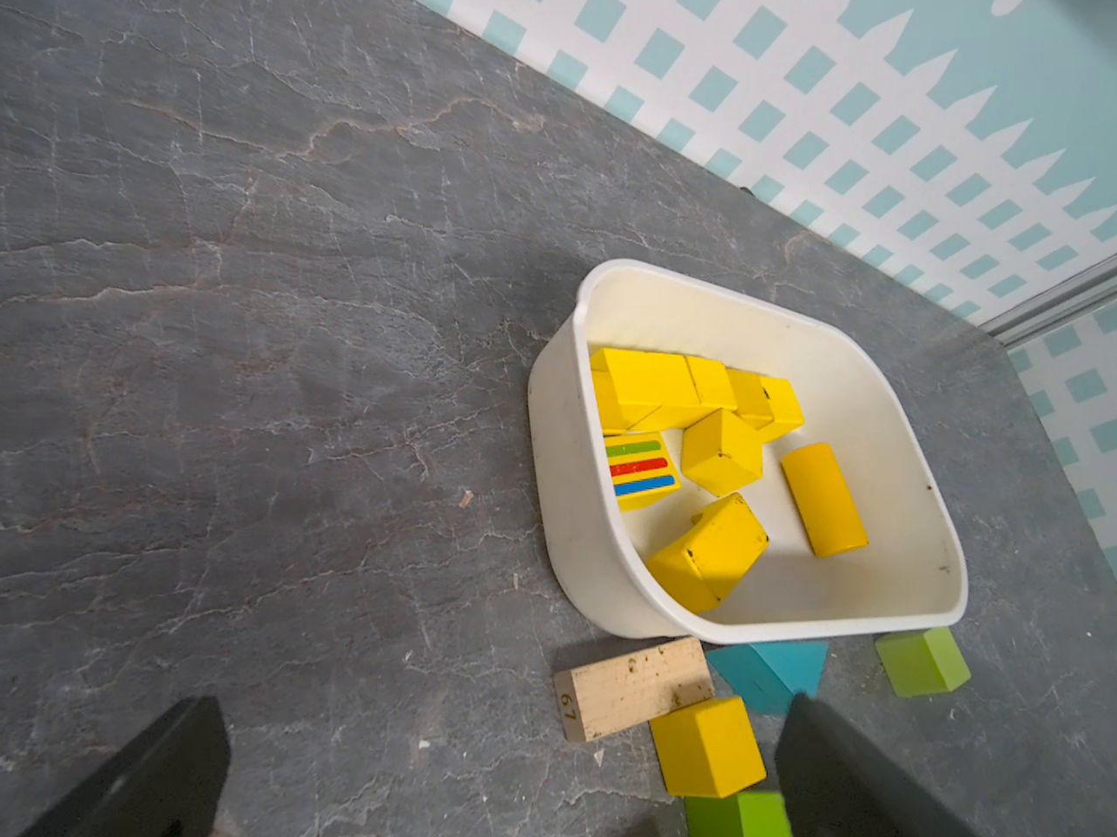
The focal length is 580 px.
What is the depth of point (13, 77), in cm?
23.6
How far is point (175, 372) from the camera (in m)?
0.218
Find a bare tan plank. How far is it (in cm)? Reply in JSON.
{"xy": [612, 693], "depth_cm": 23.4}
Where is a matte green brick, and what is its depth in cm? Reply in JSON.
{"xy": [925, 664], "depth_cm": 32.8}
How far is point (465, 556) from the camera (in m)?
0.244
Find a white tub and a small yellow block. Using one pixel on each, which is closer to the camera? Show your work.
White tub: pixel (896, 584), depth: about 32.2 cm
Small yellow block: pixel (705, 736), depth: about 23.0 cm
Comparison: 23.0 < 32.2
Closer: small yellow block
